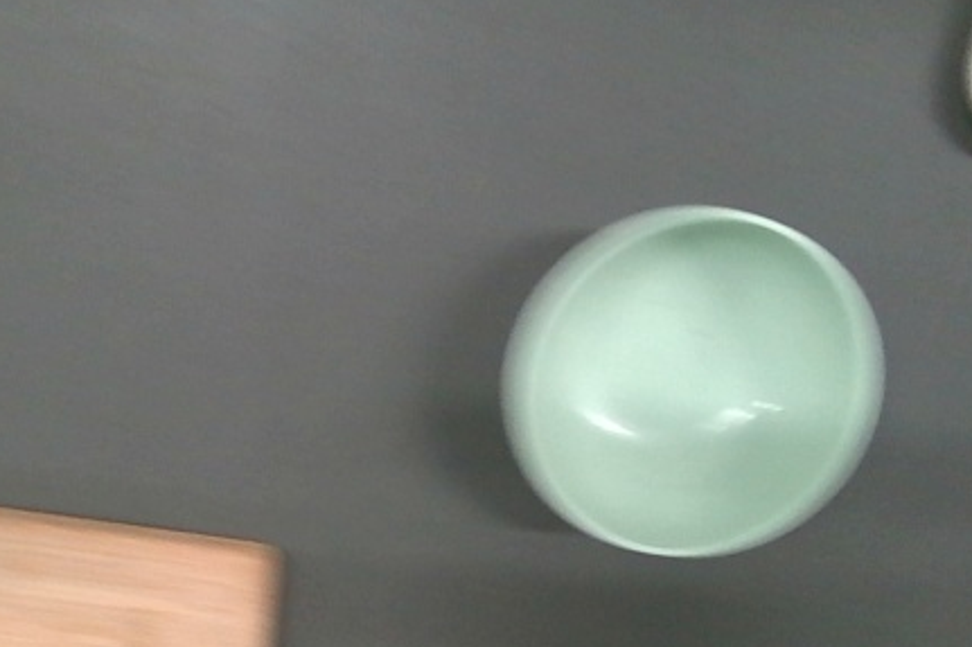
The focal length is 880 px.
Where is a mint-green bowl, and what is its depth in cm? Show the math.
Location: (695, 361)
Edges: (693, 208), (693, 555)
Size in the image = 555 - 208 = 347 px
Actual size ≈ 13.5 cm
Distance = focal length × actual size / size in the image = 880 × 13.5 / 347 = 34.2 cm
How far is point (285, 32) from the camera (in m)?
0.353
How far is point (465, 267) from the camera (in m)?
0.375
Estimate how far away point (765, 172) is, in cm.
35.8
